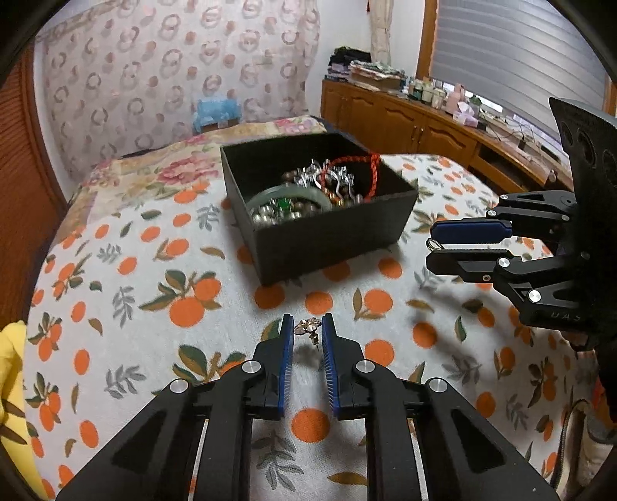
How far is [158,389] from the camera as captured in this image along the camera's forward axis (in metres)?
0.110

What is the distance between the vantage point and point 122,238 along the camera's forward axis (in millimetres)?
185

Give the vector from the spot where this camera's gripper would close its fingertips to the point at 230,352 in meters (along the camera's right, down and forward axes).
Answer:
(-0.047, 0.020, 0.002)

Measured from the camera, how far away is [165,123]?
4.531 feet

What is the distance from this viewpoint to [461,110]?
94.6 centimetres

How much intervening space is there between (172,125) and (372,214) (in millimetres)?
2000

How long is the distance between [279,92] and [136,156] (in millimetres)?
1316

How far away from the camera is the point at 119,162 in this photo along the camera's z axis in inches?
33.85

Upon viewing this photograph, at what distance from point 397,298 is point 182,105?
2028mm

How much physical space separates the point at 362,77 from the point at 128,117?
71.56 inches

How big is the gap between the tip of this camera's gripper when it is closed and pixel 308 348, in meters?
0.020

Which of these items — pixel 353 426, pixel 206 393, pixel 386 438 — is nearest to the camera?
pixel 386 438

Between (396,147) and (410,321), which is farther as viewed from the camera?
(396,147)

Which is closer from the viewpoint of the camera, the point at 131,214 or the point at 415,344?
the point at 415,344

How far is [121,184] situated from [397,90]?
74.10 inches

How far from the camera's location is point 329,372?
0.084 m

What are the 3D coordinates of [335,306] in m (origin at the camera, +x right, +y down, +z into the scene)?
(0.019, 0.030, 0.160)

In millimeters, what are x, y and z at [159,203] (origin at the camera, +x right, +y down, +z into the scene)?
(-164, -65, 218)

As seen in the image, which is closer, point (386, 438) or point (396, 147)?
point (386, 438)

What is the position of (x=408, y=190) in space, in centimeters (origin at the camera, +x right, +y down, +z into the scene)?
(8.0, -5.7, 17.0)

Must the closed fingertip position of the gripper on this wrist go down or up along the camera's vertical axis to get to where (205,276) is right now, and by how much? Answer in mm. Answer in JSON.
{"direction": "up", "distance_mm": 24}

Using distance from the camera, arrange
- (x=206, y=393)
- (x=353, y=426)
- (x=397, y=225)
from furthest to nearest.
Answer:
(x=397, y=225)
(x=353, y=426)
(x=206, y=393)

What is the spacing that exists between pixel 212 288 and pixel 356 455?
0.476 ft

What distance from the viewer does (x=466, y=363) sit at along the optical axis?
0.133 meters

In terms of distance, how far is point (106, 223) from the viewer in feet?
0.642

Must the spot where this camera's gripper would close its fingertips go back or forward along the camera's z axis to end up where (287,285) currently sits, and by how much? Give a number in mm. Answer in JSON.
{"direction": "forward", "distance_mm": 38}

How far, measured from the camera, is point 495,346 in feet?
0.460
